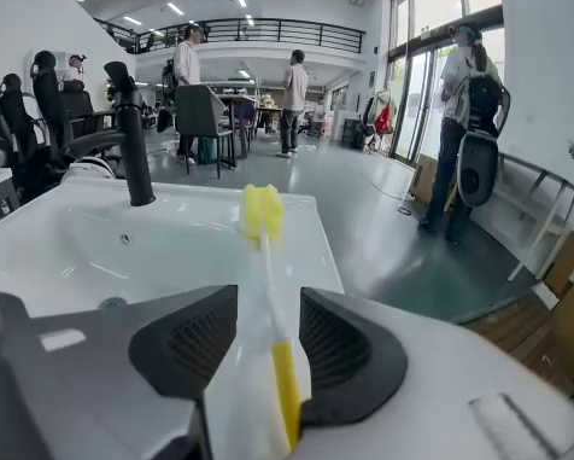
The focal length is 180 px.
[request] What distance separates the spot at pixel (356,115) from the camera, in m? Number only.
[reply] 4.4
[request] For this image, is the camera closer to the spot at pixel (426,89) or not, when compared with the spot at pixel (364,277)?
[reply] No
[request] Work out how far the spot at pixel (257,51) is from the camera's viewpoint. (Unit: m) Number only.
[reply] 3.6
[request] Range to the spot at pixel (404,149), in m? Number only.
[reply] 3.2
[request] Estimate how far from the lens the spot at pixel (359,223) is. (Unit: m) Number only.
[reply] 1.3
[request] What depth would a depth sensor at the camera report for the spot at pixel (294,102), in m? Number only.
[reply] 2.2
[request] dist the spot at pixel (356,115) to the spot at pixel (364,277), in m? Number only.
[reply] 5.1
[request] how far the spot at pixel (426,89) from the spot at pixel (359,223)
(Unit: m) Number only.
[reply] 3.2
